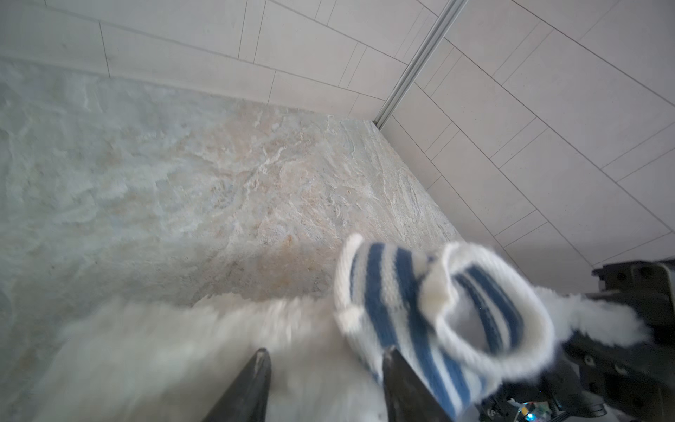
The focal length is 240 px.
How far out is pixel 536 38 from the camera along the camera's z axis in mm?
576

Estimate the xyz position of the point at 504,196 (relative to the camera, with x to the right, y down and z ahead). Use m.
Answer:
(0.507, -0.075, 0.668)

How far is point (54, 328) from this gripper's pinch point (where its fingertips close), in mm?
296

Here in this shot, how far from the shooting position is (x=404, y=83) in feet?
2.694

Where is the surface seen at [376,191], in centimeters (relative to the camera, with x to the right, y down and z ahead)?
(13.5, -8.2, 62.8)

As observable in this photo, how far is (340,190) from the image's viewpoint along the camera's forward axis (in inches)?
21.96

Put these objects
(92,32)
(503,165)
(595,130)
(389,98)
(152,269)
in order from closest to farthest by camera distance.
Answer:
(152,269) → (92,32) → (595,130) → (503,165) → (389,98)

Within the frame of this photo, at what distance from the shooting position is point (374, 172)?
680mm

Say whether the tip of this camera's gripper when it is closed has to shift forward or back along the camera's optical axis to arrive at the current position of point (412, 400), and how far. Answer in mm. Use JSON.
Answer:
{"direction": "back", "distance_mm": 30}

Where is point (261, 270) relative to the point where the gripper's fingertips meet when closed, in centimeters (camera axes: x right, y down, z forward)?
(-9.6, 1.3, 26.3)

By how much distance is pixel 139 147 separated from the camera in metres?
0.381

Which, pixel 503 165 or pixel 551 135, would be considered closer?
pixel 551 135

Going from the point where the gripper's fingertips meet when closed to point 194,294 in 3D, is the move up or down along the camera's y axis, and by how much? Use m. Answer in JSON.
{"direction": "down", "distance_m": 0.031}

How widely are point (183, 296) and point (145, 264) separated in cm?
6.0

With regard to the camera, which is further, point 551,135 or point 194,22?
point 551,135

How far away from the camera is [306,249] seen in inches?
16.42

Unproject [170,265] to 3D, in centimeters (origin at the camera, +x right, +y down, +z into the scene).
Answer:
(-20.0, 4.9, 30.4)

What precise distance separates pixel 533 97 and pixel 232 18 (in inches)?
28.70

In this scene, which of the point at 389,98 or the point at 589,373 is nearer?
the point at 589,373

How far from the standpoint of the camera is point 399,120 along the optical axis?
2.879 feet

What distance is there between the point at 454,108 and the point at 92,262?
89.6cm

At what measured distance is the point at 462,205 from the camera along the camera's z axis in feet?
2.474

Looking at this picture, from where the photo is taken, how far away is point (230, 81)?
568 mm

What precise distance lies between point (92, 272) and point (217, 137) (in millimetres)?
301

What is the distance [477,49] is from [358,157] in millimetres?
437

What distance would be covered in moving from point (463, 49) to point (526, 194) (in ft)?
1.417

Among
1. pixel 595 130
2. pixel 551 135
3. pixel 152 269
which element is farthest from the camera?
pixel 551 135
